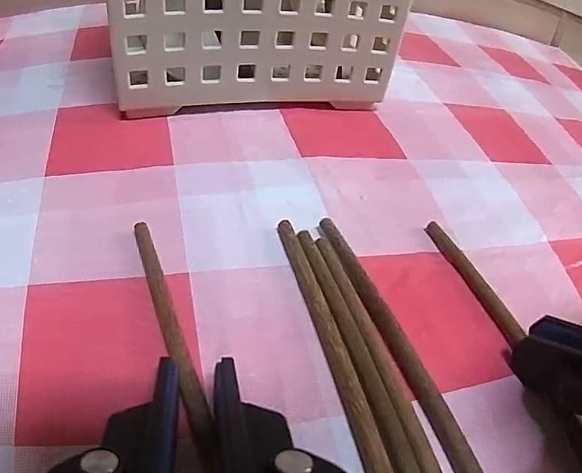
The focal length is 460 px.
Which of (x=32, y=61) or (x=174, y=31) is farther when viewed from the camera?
(x=32, y=61)

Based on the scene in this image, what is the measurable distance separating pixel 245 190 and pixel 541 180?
17.3 centimetres

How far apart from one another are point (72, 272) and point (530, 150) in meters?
0.261

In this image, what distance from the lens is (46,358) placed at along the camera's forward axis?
121mm

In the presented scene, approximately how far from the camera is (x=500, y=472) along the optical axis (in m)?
0.122

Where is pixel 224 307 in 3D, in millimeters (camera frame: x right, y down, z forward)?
(-21, 23, 146)

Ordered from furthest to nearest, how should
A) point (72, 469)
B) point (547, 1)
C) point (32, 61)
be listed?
point (547, 1) > point (32, 61) > point (72, 469)

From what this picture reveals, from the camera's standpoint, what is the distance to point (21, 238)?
0.150 m

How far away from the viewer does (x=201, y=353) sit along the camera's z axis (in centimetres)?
13.4

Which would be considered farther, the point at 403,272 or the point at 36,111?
the point at 36,111

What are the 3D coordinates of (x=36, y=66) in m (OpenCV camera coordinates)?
(-0.149, -0.107, 0.238)

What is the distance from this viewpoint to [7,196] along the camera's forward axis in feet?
0.534

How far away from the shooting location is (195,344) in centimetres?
13.5

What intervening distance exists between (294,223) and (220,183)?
3.5 cm

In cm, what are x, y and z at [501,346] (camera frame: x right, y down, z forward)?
(7.9, 3.8, 15.5)

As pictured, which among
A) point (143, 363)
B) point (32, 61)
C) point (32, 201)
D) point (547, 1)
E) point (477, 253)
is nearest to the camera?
point (143, 363)

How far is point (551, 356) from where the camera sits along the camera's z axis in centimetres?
13.3

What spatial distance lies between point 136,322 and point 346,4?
164 mm

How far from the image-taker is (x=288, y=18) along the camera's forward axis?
193 millimetres

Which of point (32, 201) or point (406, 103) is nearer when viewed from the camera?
point (32, 201)

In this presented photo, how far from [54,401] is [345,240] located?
0.373 feet

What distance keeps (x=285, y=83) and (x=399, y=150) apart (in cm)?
6.5

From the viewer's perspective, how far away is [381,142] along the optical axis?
22.8cm
